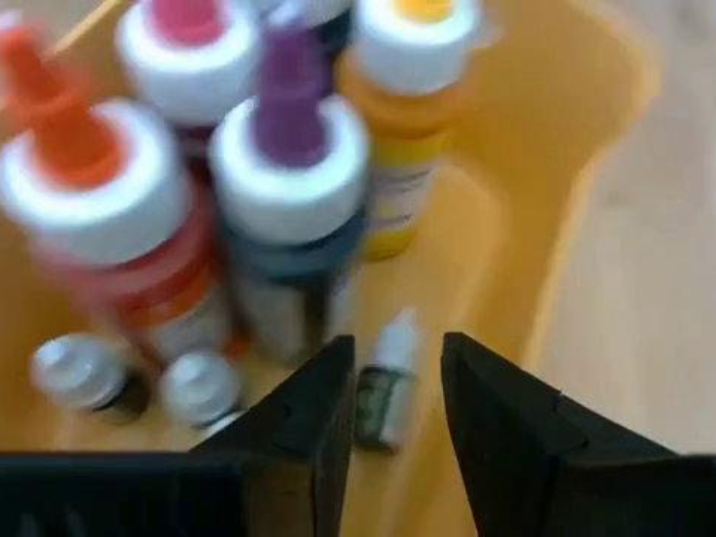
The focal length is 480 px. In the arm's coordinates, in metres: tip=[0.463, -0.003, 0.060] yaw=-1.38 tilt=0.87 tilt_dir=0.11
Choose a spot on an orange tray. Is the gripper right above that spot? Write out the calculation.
Orange tray: pixel (566, 75)
Going straight down, the gripper lands at: (376, 410)
Gap right in the image ≈ 0.057 m
Gap up in the image ≈ 0.097 m
Image right, in the arm's axes = (cos(yaw), sin(yaw)) = (cos(-1.38), sin(-1.38)) = (0.190, -0.982)
Image up, in the arm's axes = (-sin(yaw), cos(yaw)) = (0.982, 0.190)
Move = gap right × image right + gap up × image up = 0.057 × (0.190, -0.982) + 0.097 × (0.982, 0.190) = (0.106, -0.038) m
Target = tip + move = (0.463, -0.003) + (0.106, -0.038) = (0.569, -0.041) m
Length of the move = √(0.106² + (-0.038)²) = 0.113 m
Lined up (within 0.02 m)? 0.113 ≥ 0.02, so no
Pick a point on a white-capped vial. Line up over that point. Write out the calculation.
White-capped vial: pixel (84, 378)
Going straight down, the gripper lands at: (376, 410)
Gap right in the image ≈ -0.078 m
Gap up in the image ≈ 0.000 m
Image right, in the arm's axes = (cos(yaw), sin(yaw)) = (cos(-1.38), sin(-1.38)) = (0.190, -0.982)
Image up, in the arm's axes = (-sin(yaw), cos(yaw)) = (0.982, 0.190)
Move = gap right × image right + gap up × image up = -0.078 × (0.190, -0.982) + 0.000 × (0.982, 0.190) = (-0.015, 0.077) m
Target = tip + move = (0.463, -0.003) + (-0.015, 0.077) = (0.448, 0.074) m
Length of the move = √((-0.015)² + 0.077²) = 0.078 m
Lined up already (within 0.02 m)? 0.078 ≥ 0.02, so no
